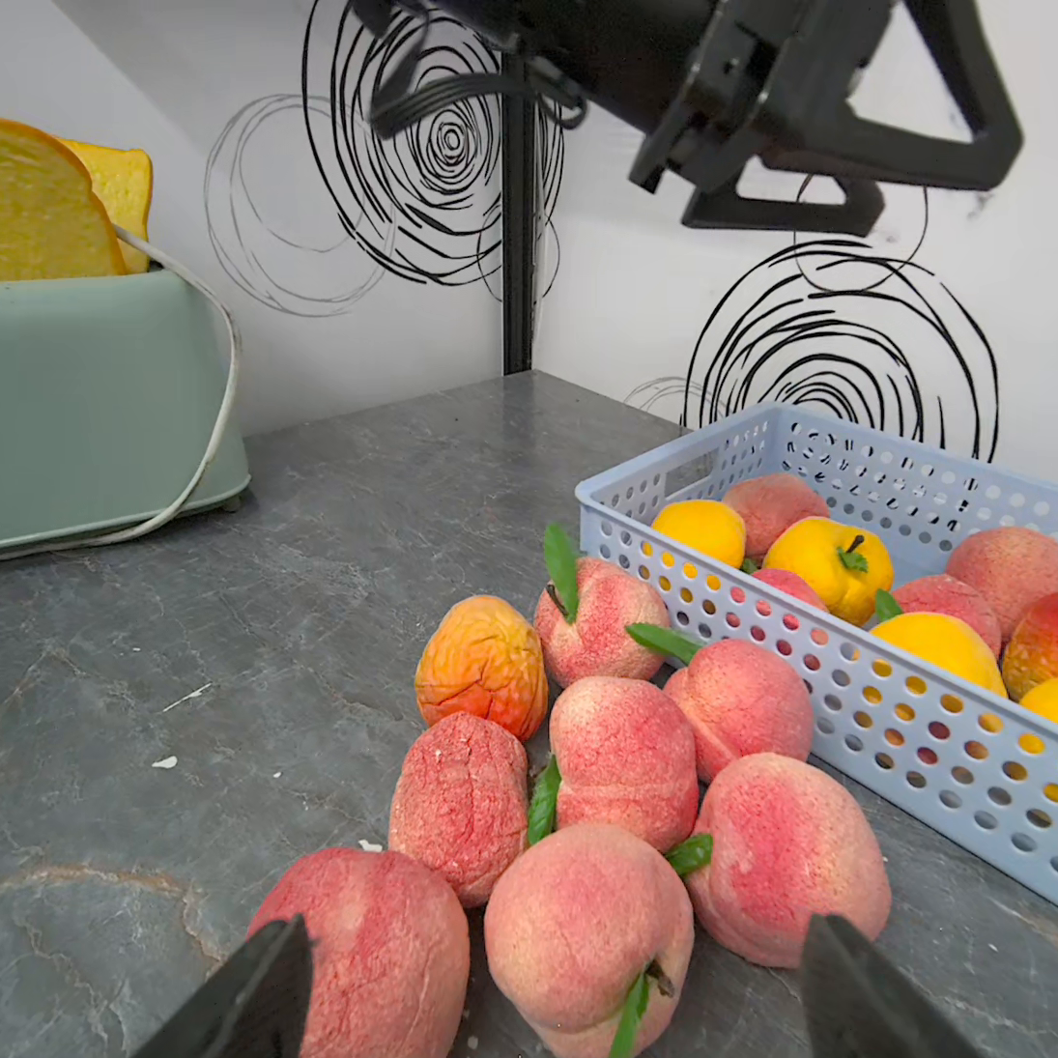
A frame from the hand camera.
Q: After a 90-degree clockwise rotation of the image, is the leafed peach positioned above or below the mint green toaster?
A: Below
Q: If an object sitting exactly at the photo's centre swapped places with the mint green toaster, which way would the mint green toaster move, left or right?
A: Right
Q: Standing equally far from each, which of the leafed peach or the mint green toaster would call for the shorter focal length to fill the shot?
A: The mint green toaster
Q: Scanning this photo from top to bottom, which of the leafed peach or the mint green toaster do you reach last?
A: The leafed peach
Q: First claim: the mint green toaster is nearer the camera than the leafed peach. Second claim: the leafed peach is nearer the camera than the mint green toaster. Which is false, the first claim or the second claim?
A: The first claim
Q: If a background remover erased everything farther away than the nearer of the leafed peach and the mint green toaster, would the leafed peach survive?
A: Yes
